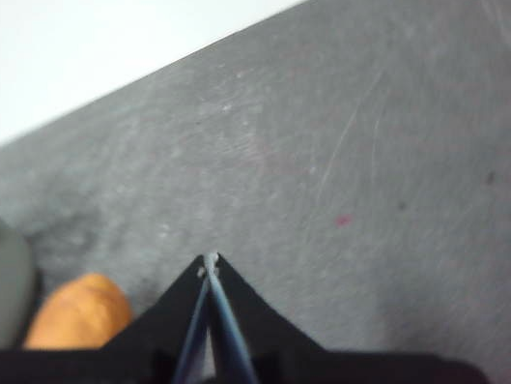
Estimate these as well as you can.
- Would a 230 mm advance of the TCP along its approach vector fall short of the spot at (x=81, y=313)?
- No.
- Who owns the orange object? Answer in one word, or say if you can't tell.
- Unknown; the photo can't show that.
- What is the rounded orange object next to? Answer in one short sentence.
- It is next to a grayish object at the left edge of the photo.
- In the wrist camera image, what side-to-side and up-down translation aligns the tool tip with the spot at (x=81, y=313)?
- Left by 77 mm / down by 97 mm.
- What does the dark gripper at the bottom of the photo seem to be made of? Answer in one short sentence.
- It seems to be made of plastic or metal, though the blur makes it hard to be certain.
